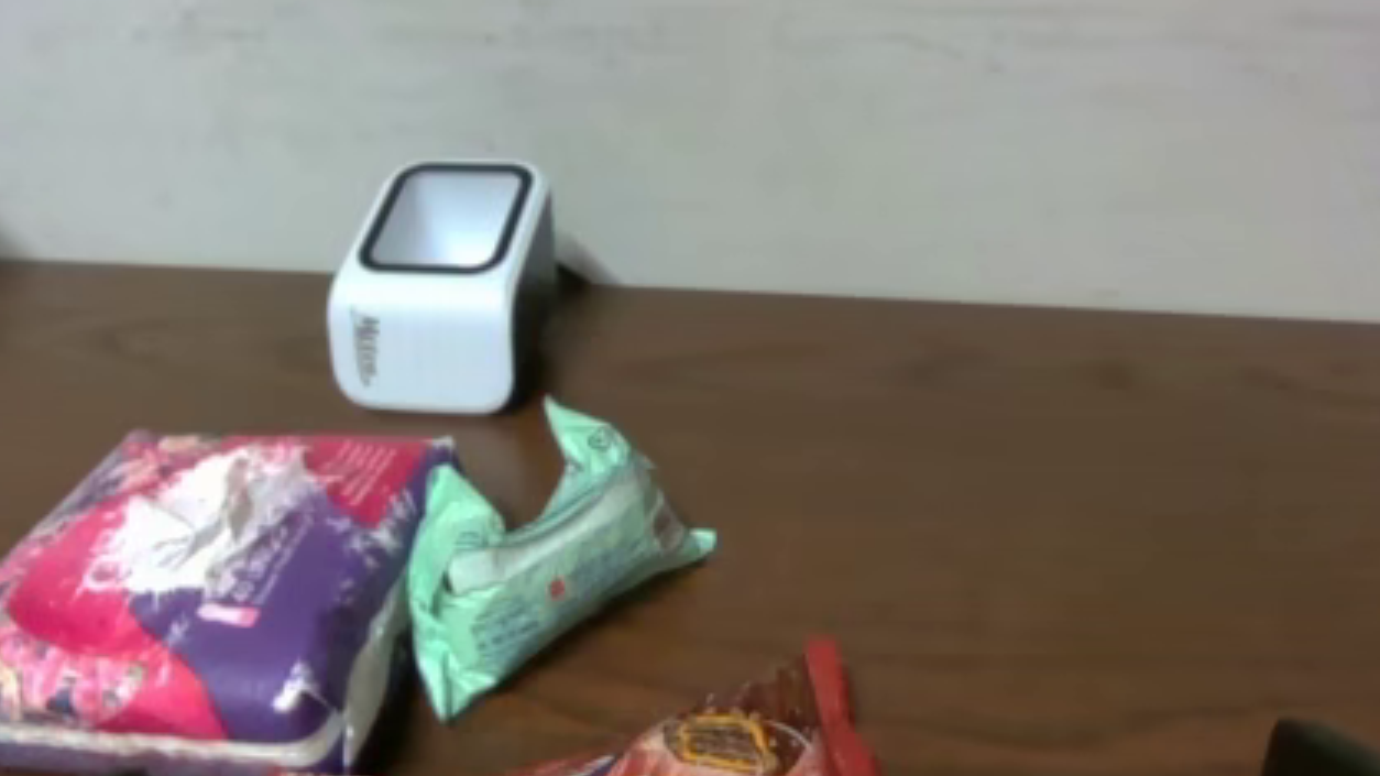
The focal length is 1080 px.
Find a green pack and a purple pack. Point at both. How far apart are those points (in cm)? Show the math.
Green pack: pixel (503, 589), depth: about 32.7 cm
Purple pack: pixel (173, 635), depth: about 28.8 cm
Gap in the image plane: about 8.3 cm
Depth gap = 32.7 - 28.8 = 3.9 cm
Total distance = sqrt(gap in the image plane^2 + depth gap^2) = sqrt(8.3^2 + 3.9^2) = 9.2 cm
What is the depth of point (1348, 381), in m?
0.503
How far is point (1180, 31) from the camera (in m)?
0.498
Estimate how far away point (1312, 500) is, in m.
0.421
